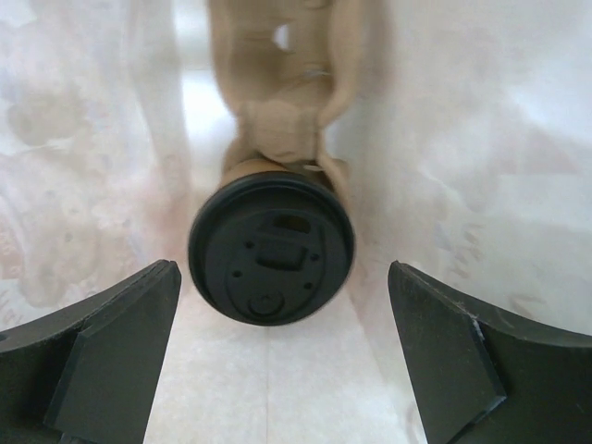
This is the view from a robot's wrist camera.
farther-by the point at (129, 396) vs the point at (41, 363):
0.036 m.
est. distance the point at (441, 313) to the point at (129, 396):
0.091 m.
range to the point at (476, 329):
0.084 m.
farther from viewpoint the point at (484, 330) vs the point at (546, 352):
The point at (484, 330).
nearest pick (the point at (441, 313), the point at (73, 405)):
The point at (73, 405).
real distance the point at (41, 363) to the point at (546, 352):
0.089 m.
